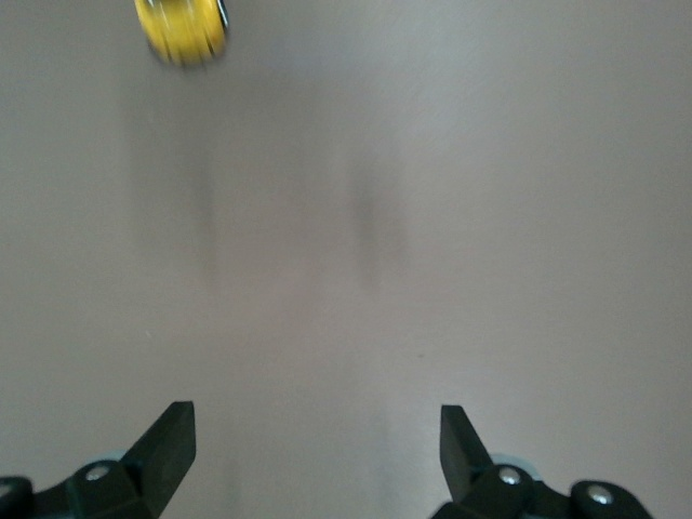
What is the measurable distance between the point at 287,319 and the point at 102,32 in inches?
8.19

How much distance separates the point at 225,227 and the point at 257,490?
0.542 feet

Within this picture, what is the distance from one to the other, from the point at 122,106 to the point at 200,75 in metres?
0.052

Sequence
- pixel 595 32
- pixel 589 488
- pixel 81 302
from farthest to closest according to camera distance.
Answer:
pixel 81 302, pixel 595 32, pixel 589 488

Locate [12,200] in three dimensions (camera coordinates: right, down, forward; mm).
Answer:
(-211, -38, 260)

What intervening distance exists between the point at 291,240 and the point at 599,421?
8.43 inches

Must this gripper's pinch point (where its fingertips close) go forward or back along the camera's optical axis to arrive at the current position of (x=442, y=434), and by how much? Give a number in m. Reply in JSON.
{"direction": "back", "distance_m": 0.023}

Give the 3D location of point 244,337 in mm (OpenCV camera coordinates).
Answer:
(-64, 47, 257)

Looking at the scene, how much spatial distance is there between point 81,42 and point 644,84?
1.100ft

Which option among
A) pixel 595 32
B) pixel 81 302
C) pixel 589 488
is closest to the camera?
pixel 589 488

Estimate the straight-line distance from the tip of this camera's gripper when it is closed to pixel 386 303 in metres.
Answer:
0.100

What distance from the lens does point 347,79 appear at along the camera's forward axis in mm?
246

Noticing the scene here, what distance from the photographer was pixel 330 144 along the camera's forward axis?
249 mm

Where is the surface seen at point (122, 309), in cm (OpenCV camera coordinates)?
(-14.1, 3.0, 26.0)

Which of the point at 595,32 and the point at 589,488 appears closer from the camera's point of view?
the point at 589,488

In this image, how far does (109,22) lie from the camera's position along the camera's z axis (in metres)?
0.252

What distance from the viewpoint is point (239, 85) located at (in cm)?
24.9

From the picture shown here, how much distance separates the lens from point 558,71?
0.788 ft

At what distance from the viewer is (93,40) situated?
0.253 m

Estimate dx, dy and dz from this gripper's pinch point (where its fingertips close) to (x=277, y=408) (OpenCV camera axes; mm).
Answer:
(-33, 31, 94)

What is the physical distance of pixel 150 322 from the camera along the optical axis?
25.9cm

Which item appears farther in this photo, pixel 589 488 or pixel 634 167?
pixel 634 167

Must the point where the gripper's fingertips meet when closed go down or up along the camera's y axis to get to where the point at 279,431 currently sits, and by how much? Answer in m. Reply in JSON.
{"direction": "down", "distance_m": 0.046}

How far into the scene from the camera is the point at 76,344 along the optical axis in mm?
262

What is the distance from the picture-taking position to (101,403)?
263mm

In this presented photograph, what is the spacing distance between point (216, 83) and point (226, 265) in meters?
0.109

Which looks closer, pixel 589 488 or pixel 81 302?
pixel 589 488
